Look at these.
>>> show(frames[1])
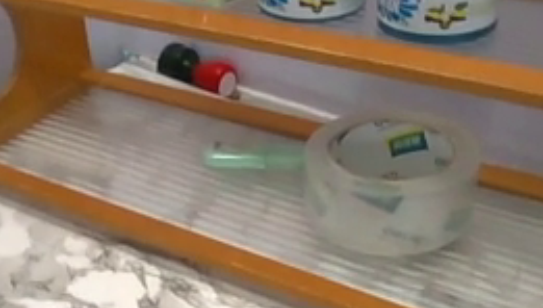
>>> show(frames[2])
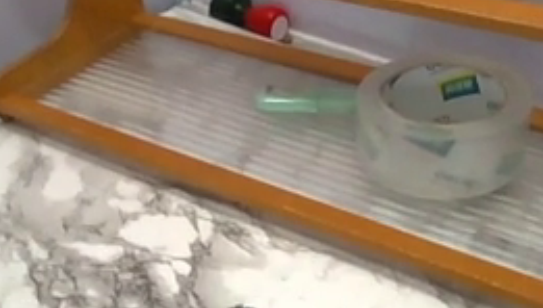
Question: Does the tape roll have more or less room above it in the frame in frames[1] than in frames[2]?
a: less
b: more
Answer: b

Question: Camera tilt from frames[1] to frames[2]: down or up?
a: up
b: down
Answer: b

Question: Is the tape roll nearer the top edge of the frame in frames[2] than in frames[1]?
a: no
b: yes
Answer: b

